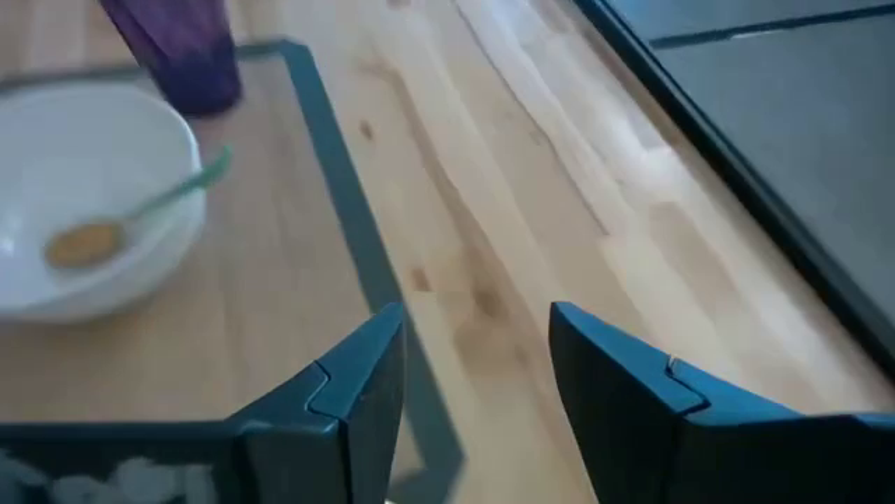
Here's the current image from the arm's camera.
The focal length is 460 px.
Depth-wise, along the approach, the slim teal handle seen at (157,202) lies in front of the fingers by 192 millimetres.
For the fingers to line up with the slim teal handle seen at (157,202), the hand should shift 199 millimetres to the left.
